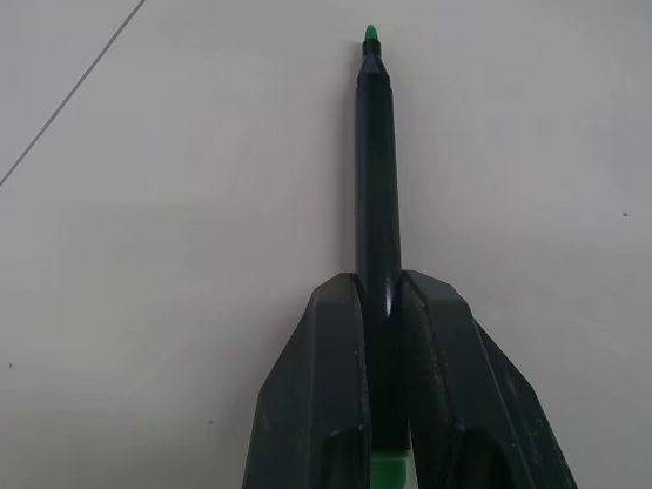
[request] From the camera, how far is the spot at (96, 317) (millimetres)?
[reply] 102 mm
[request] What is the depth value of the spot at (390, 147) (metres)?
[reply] 0.103 m
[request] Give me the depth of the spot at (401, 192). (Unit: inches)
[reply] 4.3 in
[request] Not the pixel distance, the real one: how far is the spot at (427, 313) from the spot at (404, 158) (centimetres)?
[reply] 5.0 cm
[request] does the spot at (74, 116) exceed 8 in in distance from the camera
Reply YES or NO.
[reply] NO
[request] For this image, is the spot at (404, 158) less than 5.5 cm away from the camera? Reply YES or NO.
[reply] NO
